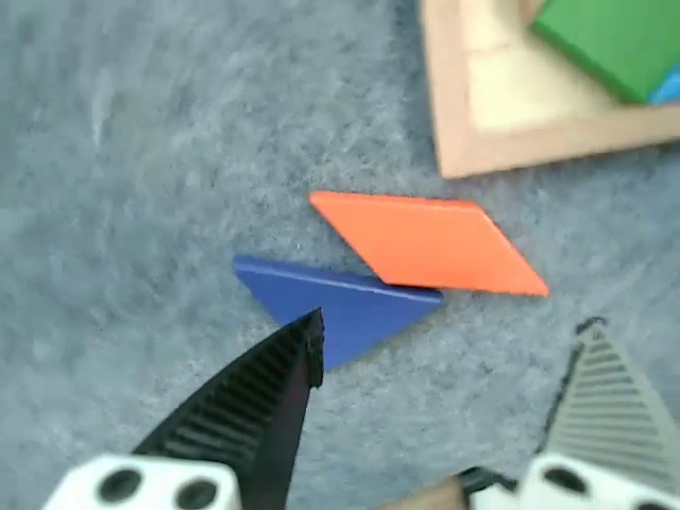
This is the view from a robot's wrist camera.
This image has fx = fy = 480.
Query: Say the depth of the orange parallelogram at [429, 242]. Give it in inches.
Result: 5.4 in
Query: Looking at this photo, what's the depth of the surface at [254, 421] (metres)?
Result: 0.092 m
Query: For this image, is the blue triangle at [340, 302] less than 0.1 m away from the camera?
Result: nope
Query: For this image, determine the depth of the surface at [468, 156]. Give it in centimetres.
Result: 13.2 cm
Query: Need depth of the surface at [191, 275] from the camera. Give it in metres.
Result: 0.158 m
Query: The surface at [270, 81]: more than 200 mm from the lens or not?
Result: nope
